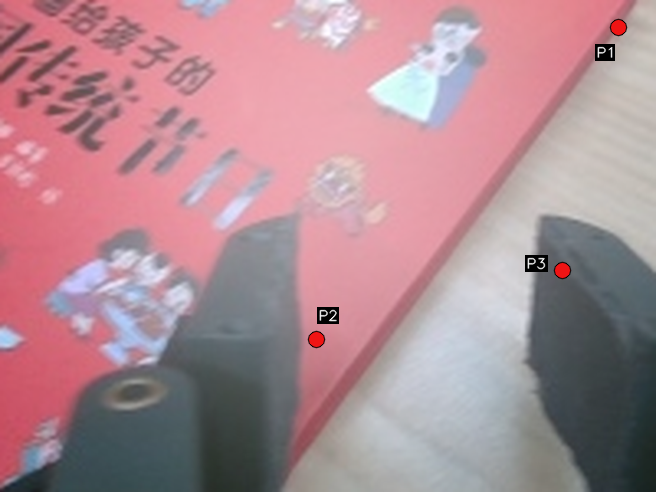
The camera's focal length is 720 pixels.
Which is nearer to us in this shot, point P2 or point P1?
point P2
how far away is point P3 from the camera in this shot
8.5 cm
